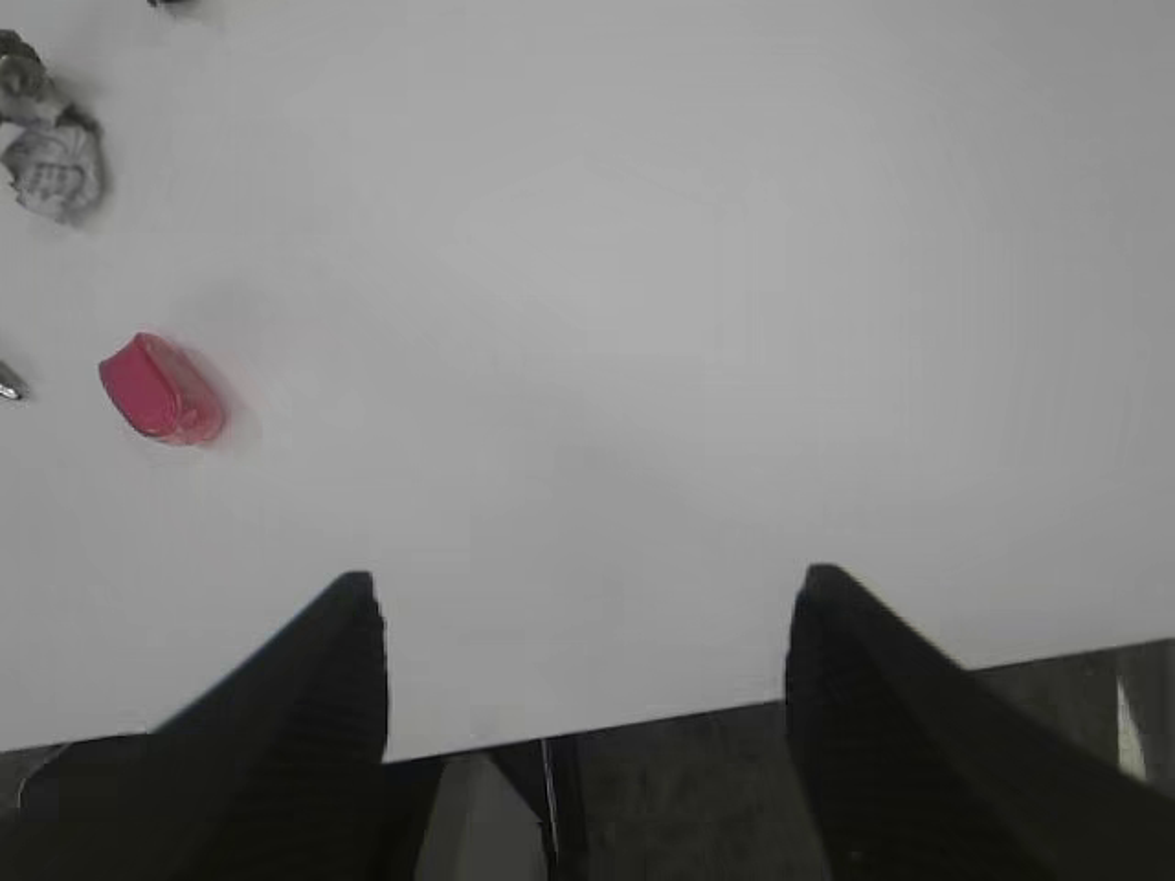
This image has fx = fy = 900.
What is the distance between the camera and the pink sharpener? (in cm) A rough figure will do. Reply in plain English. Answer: Depth: 29 centimeters.
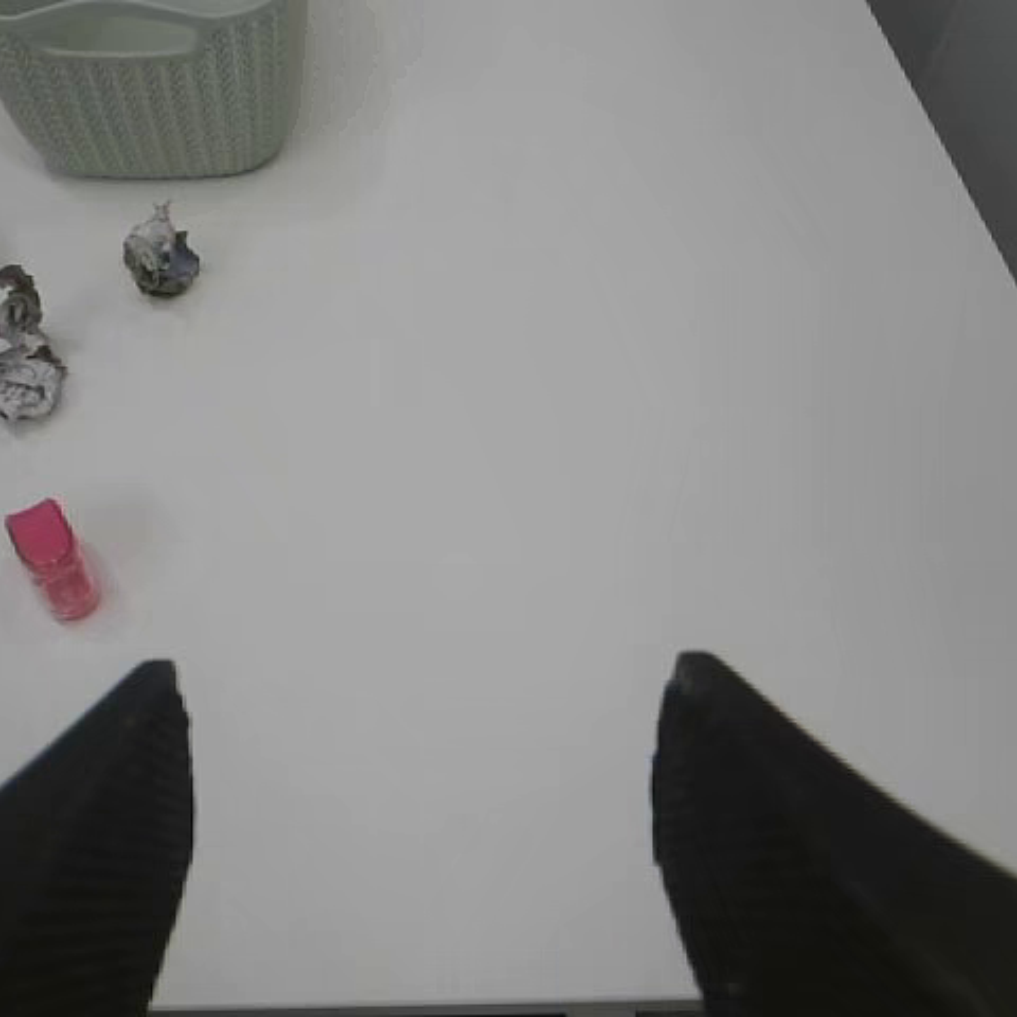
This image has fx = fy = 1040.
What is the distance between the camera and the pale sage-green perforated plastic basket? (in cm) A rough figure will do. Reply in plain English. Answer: Depth: 47 centimeters.
